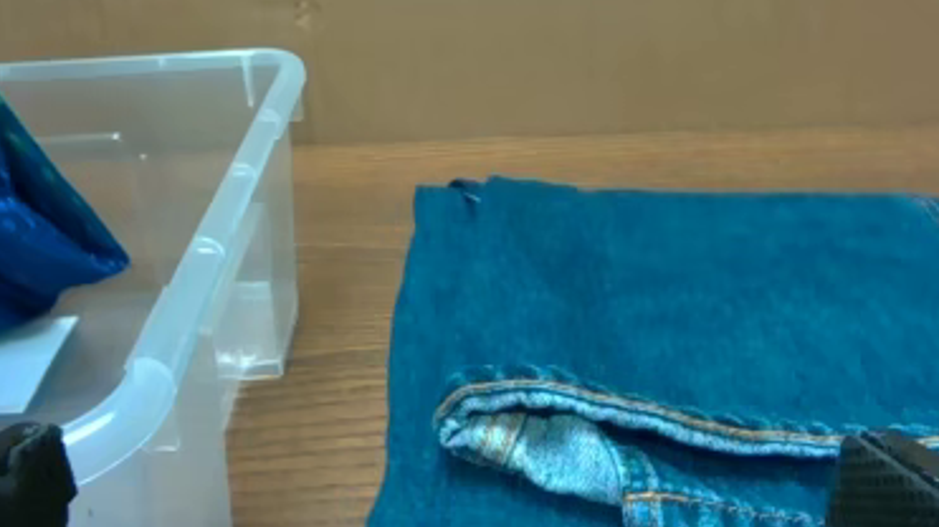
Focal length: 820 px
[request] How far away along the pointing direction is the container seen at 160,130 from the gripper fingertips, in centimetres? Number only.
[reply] 31.7
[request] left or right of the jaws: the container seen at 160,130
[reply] left
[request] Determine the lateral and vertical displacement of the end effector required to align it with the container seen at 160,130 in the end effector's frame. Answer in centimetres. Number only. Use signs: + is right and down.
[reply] [-14.9, 8.5]
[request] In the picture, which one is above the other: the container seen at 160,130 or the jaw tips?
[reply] the container seen at 160,130
